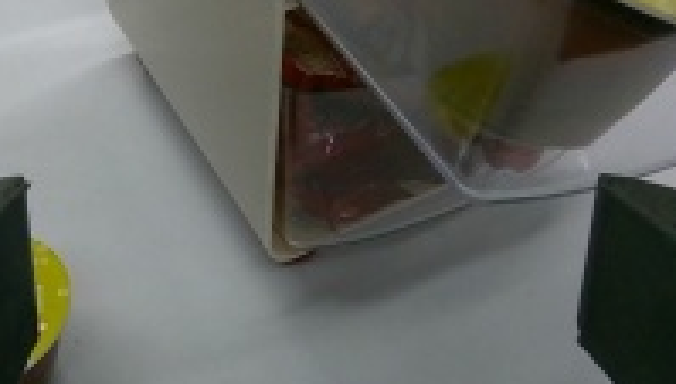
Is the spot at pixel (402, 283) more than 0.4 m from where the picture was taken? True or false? false
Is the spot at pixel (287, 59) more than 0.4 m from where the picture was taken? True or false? false
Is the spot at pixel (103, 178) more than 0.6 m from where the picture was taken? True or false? false
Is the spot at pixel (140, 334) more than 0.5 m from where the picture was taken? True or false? false
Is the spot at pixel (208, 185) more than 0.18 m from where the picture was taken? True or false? true
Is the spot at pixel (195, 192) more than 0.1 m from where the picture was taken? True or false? true
